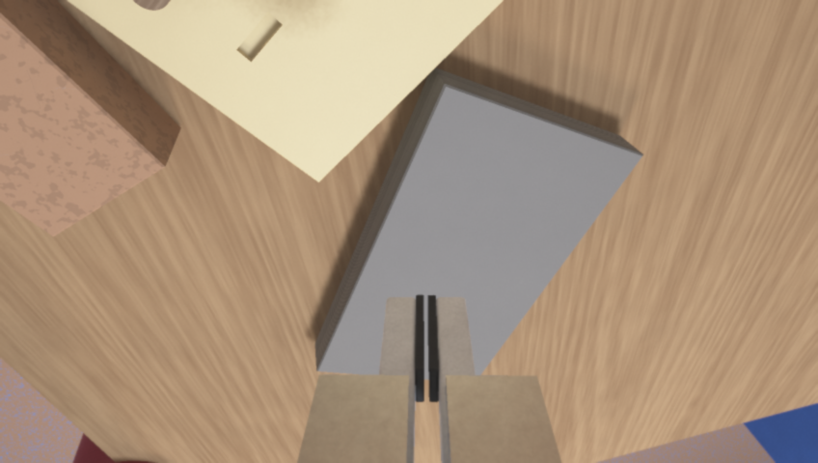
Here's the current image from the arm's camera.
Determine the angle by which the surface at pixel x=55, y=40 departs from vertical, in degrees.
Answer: 0
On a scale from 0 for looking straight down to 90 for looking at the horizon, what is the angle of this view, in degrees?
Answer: 40
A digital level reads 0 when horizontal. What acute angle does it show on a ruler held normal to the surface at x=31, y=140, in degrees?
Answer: 90
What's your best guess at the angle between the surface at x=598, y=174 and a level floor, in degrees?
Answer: 0
